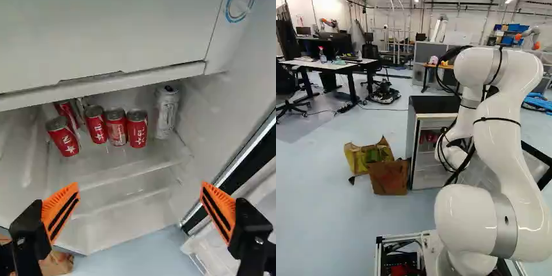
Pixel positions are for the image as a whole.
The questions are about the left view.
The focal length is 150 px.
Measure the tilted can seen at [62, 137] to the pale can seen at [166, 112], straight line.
11 in
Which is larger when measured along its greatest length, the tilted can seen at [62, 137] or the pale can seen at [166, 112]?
the pale can
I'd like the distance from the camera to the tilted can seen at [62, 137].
15 in
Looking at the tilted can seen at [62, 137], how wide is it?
2 in
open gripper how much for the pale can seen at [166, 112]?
2 in
